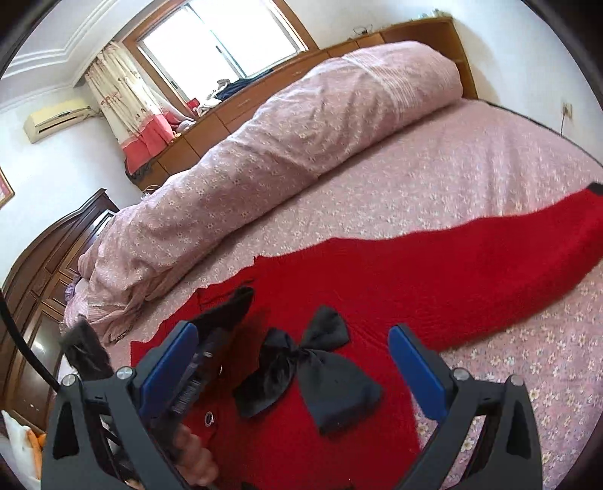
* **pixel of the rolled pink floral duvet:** x=301, y=132
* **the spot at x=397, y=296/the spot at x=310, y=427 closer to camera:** spot at x=310, y=427
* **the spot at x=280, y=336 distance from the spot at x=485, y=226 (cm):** 25.9
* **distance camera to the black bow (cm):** 21.2
